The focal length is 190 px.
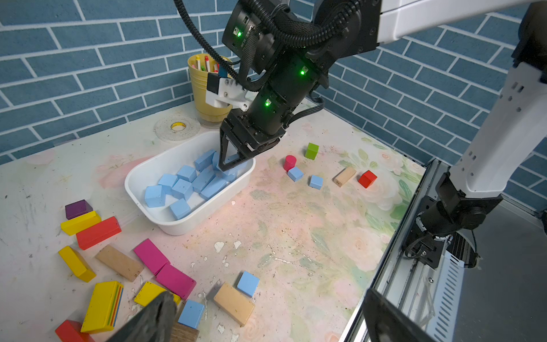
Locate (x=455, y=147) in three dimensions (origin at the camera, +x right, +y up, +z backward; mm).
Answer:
(572, 67, -631)

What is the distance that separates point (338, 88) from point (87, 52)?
75.7 centimetres

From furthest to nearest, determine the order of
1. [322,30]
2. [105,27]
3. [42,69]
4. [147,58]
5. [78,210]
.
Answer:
1. [147,58]
2. [105,27]
3. [42,69]
4. [78,210]
5. [322,30]

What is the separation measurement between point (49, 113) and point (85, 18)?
21.1cm

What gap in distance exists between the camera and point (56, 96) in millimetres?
424

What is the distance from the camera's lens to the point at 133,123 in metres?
0.541

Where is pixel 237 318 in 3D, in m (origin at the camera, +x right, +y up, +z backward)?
(-0.053, -0.202, -0.268)

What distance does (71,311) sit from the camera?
26.0cm

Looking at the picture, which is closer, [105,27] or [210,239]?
[210,239]

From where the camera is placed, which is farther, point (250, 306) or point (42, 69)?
point (42, 69)

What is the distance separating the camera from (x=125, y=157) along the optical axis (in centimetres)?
45.7

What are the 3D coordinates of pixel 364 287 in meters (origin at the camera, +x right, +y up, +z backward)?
(0.171, -0.207, -0.360)

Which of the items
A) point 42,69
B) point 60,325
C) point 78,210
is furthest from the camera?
point 42,69

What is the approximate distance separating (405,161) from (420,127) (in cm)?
12.1

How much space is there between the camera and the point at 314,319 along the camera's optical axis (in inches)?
12.20

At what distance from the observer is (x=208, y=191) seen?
0.409 m

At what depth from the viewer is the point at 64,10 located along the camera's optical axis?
380 mm

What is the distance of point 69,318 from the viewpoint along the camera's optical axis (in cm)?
25.5

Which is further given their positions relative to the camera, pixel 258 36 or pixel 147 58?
pixel 147 58

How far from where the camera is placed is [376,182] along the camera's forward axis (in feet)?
1.826

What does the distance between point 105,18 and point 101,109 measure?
196mm

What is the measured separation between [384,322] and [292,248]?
1.037 feet

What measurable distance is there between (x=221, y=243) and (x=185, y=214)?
89mm
